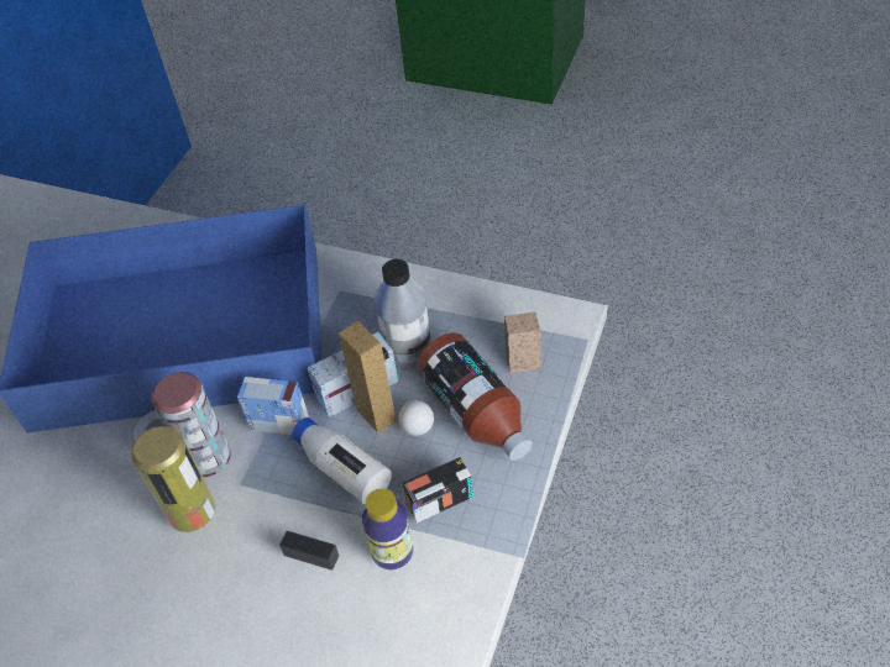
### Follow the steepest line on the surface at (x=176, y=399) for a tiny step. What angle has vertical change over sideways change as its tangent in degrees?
1

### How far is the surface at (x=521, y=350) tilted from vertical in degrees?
0

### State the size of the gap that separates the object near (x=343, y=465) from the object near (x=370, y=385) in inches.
1.4

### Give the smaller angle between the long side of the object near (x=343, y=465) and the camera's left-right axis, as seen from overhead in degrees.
42

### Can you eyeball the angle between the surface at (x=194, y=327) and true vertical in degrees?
90

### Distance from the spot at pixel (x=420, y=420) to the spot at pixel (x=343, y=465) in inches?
4.0

